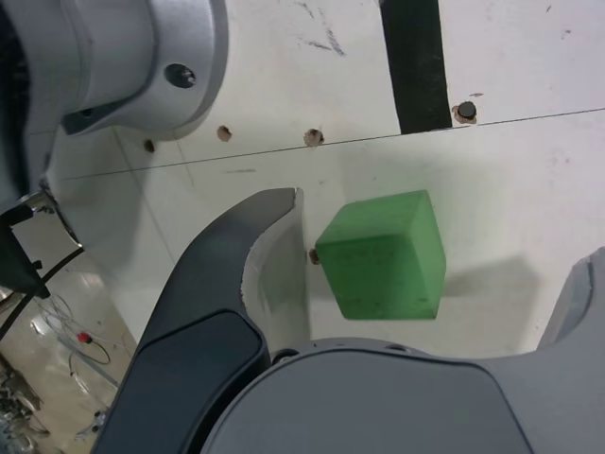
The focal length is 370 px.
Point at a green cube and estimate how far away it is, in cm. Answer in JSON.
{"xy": [381, 254], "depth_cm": 14.1}
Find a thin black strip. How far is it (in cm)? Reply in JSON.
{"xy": [410, 21], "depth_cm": 13.5}
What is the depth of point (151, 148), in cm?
22.4
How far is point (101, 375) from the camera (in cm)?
257.6
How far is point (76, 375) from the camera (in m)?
2.784
